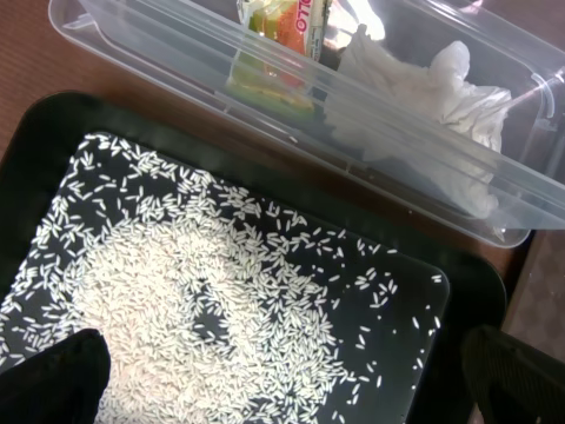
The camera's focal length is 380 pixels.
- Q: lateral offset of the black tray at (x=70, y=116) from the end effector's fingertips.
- 117mm left.
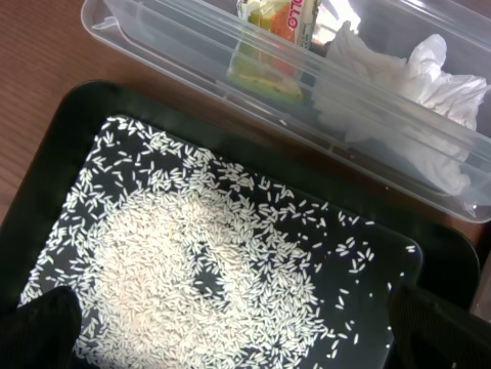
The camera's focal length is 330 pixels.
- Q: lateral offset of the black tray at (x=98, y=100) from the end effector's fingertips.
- 87mm left.
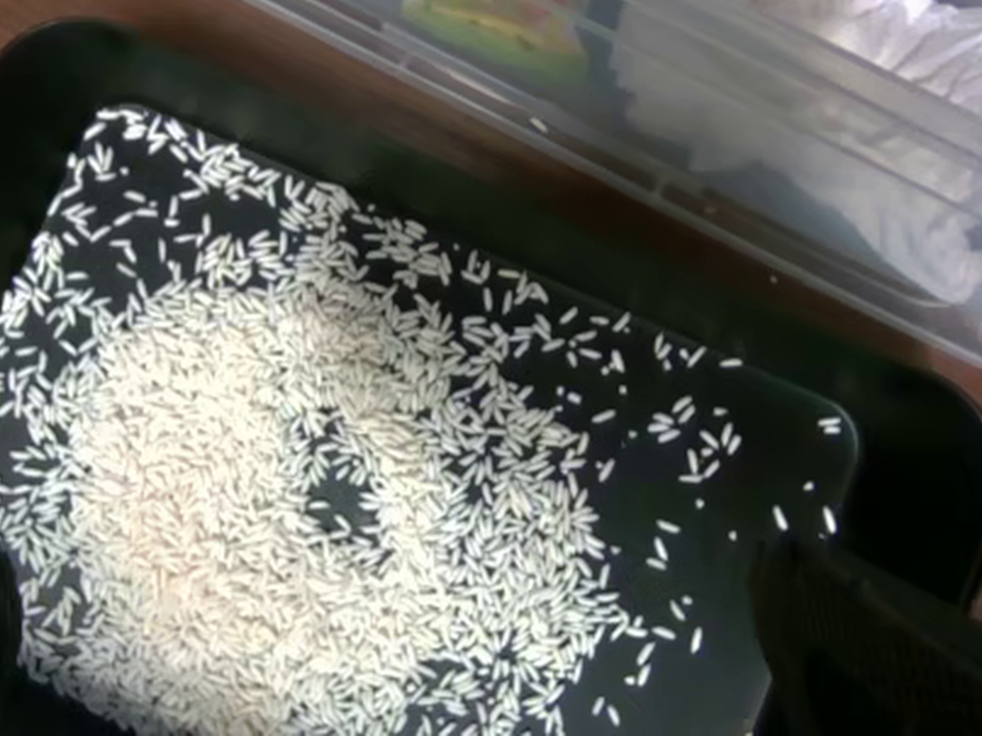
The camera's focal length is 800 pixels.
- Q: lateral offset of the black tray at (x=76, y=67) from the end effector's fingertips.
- 82mm left.
